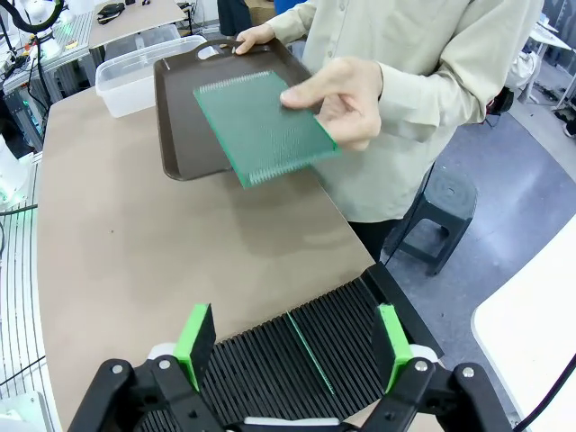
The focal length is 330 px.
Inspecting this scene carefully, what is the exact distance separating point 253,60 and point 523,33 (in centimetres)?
52.2

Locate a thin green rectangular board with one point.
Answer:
(261, 126)

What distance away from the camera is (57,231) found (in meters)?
0.541

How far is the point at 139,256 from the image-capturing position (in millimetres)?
523

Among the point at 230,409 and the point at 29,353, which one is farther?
the point at 29,353

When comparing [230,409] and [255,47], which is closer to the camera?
[230,409]

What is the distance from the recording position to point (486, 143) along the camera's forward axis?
212.8cm

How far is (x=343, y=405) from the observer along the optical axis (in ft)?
1.277

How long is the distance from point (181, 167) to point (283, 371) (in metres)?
0.323

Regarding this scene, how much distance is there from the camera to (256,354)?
1.399ft

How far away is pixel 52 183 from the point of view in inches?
24.14

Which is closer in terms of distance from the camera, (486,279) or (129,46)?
(486,279)

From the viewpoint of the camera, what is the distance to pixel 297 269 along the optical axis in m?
0.526

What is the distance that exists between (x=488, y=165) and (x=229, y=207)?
7.000ft

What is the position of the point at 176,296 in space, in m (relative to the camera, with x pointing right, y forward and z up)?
(-0.178, 0.488, -0.116)

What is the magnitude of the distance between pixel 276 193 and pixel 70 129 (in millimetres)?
621

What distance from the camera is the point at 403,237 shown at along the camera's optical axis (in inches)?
56.61

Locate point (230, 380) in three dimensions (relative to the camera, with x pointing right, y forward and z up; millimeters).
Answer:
(-79, 403, -214)
